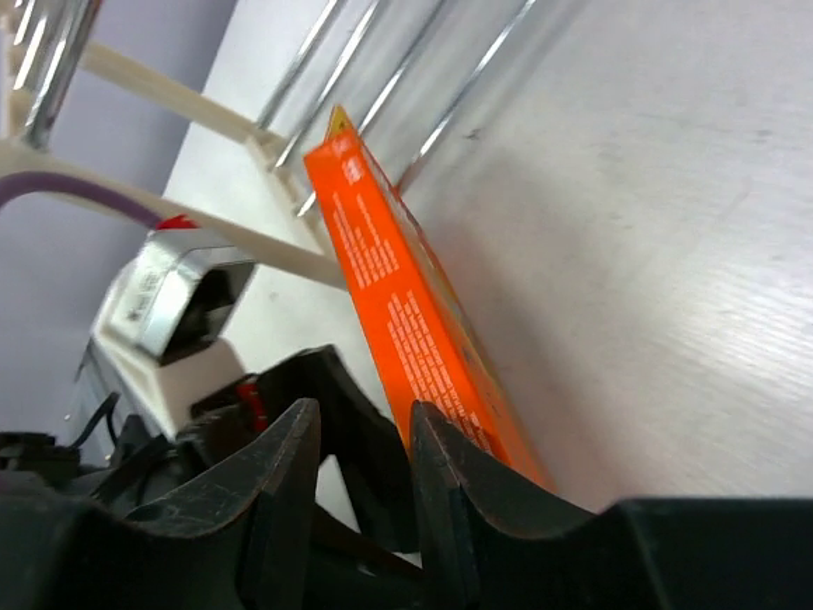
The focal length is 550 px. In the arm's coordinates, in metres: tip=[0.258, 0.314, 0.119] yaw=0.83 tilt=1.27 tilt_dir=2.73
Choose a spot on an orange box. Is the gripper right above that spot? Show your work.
Orange box: at (426, 351)
Where the gripper would land: (567, 431)
Error right in the picture ≈ 0.006 m (as if seen from straight overhead; perspective puts the point's pixel left of the landing spot)
Error up in the picture ≈ 0.017 m
Picture right, in the arm's axes = (cos(yaw), sin(yaw)) = (cos(0.83), sin(0.83)) = (0.675, 0.738)
Picture up, in the arm's axes = (-sin(yaw), cos(yaw)) = (-0.738, 0.675)
Move = error right × picture right + error up × picture up = 0.006 × (0.675, 0.738) + 0.017 × (-0.738, 0.675) = (-0.008, 0.016) m
New position = tip + move = (0.258, 0.314) + (-0.008, 0.016) = (0.250, 0.330) m
Distance to move = √((-0.008)² + 0.016²) = 0.018 m
Lined up (within 0.02 m)? 0.018 < 0.02, so yes
